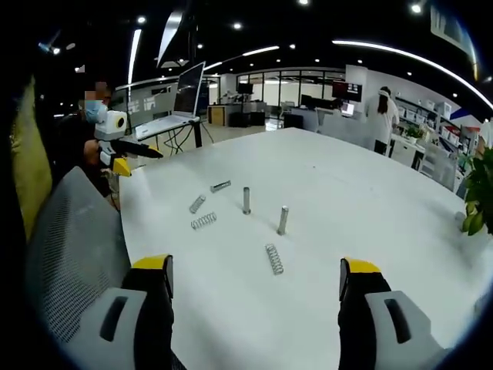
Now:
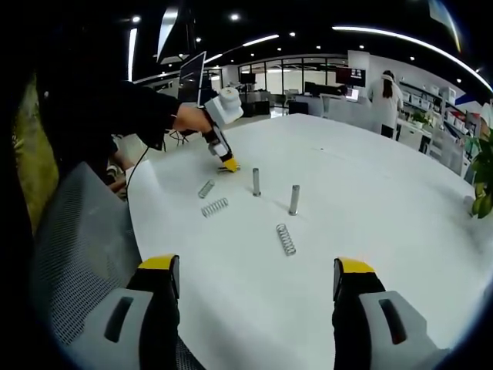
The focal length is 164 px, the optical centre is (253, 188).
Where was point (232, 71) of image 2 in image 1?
[230, 80]
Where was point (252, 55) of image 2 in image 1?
[251, 65]
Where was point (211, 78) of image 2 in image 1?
[209, 85]
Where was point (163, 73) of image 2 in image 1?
[163, 77]
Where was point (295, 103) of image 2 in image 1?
[290, 116]
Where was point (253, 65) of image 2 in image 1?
[252, 75]
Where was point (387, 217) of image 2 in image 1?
[375, 237]
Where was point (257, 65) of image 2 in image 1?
[255, 76]
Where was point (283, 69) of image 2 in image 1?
[281, 81]
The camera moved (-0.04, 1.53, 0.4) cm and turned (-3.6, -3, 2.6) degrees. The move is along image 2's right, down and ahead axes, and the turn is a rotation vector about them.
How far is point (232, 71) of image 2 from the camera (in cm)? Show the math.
Same point in image 1: (230, 80)
Lens distortion: too large to triangulate
Depth by eye ≈ 536.5 cm
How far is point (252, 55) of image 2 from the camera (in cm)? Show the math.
Same point in image 1: (251, 65)
Lens distortion: too large to triangulate
Depth by eye ≈ 498.1 cm
